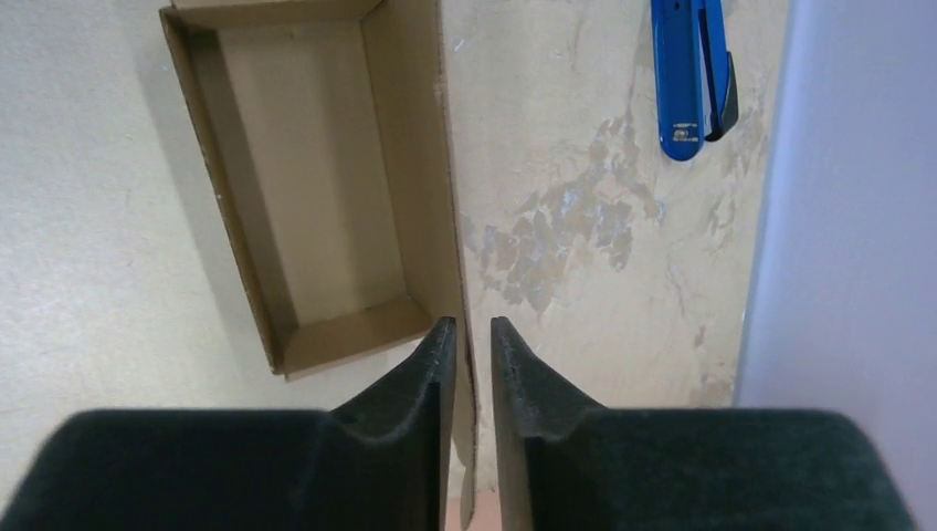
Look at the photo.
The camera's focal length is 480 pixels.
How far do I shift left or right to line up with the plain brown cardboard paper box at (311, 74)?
9 cm left
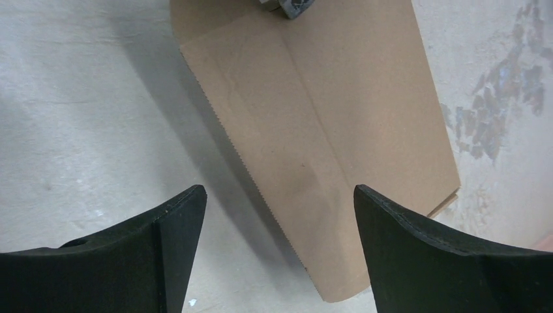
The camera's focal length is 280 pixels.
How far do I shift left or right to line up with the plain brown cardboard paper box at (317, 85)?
2 cm right
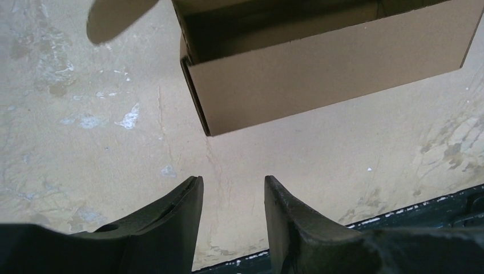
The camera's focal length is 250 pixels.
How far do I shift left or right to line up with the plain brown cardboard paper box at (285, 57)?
3 cm right
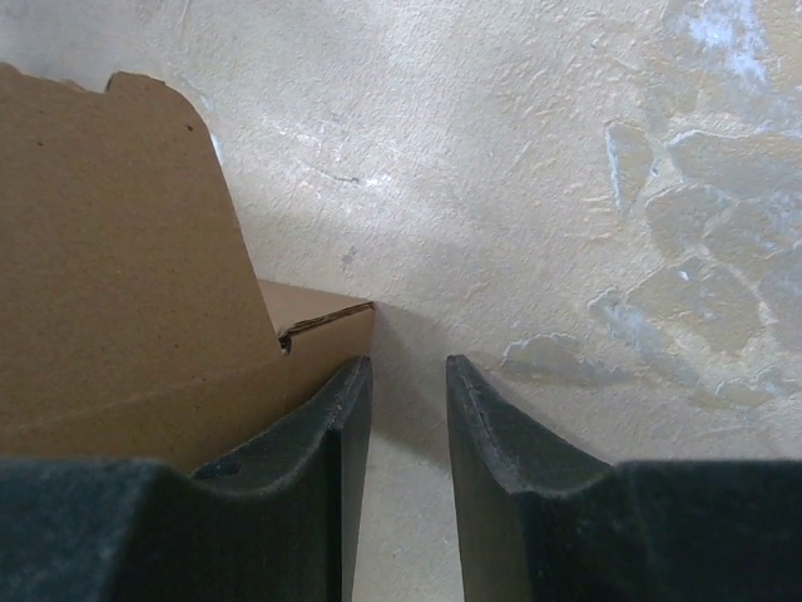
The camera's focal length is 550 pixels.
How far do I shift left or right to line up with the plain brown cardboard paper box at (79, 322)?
5 cm left
